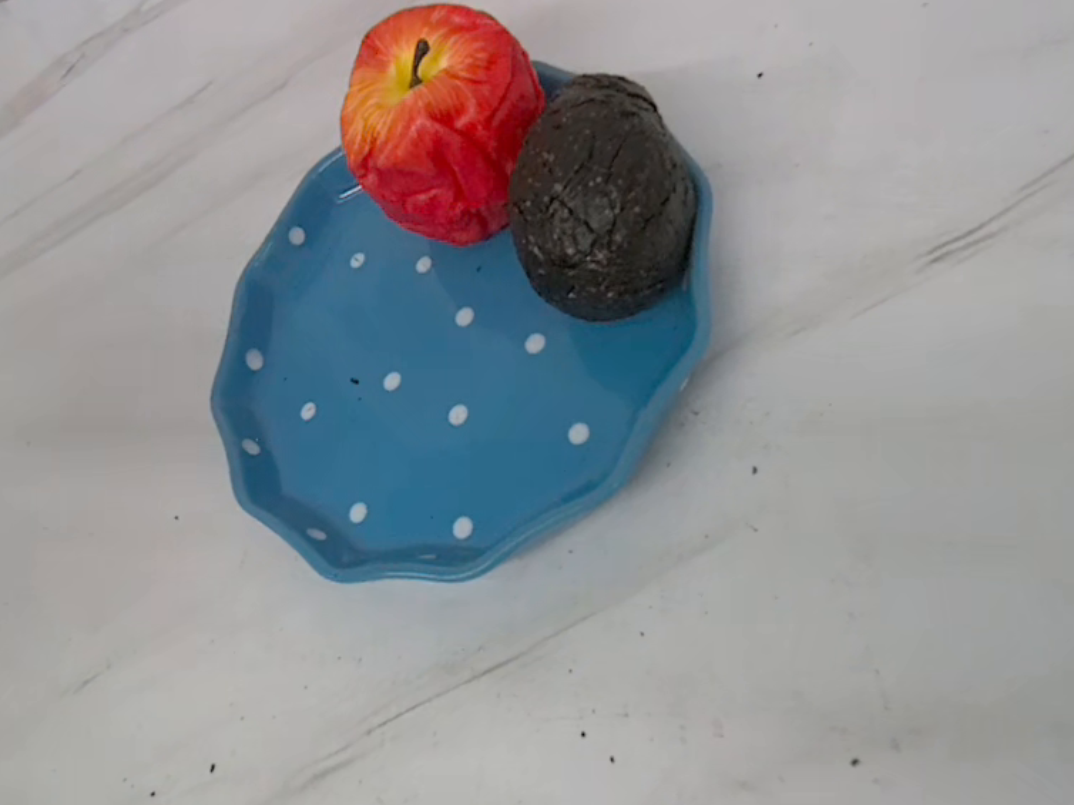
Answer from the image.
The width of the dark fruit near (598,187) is 5.6 cm.
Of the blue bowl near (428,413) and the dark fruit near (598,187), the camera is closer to the dark fruit.
